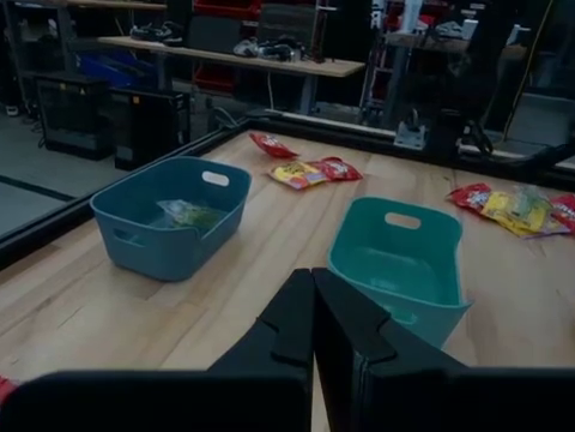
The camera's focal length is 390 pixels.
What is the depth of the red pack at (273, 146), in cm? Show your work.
True span: about 7.3 cm
Endpoints: (255, 133), (288, 158)
Span in the image = sqrt((288 - 255)^2 + (158 - 133)^2) = 41 px
Depth = focal length * true span / span in the image = 390 * 7.3 / 41 = 69.4 cm
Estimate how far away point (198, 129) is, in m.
2.953
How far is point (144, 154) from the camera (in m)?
2.625
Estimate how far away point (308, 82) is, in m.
2.906
